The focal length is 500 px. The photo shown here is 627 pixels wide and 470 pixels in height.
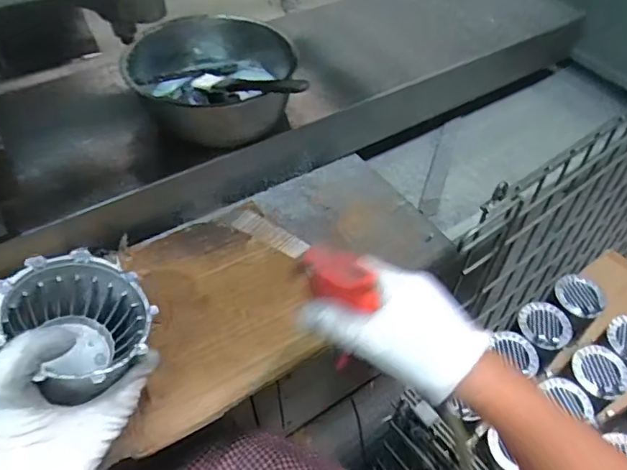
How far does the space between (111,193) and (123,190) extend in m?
0.01

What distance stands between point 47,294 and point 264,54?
374 mm

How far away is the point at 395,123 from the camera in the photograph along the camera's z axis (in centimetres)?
72.2

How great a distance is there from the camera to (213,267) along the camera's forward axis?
0.53 metres

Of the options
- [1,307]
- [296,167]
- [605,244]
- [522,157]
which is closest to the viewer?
[1,307]

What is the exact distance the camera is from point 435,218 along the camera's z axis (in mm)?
664

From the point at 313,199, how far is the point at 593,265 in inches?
31.85

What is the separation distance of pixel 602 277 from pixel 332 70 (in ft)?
2.65

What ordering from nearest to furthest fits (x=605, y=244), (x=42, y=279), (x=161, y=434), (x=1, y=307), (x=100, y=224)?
(x=1, y=307), (x=42, y=279), (x=161, y=434), (x=100, y=224), (x=605, y=244)

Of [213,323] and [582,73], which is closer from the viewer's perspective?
[213,323]

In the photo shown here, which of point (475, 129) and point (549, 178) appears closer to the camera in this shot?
point (549, 178)

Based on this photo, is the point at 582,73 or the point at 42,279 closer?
the point at 42,279

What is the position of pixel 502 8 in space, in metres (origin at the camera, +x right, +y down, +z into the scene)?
(0.311, -0.371, 0.799)

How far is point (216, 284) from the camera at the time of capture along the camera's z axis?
1.707 ft

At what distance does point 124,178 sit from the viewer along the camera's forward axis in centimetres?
55.1

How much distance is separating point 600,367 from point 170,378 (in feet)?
2.15

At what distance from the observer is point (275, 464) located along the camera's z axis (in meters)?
0.57

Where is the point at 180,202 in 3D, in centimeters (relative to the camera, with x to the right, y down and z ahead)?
(-15.3, -3.8, 59.3)

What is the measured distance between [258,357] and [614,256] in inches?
34.64

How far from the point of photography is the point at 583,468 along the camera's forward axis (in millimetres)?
315

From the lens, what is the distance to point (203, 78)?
0.59 metres

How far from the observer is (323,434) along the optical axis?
1.17 meters

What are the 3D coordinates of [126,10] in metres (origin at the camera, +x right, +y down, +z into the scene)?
(-0.123, -0.148, 0.338)
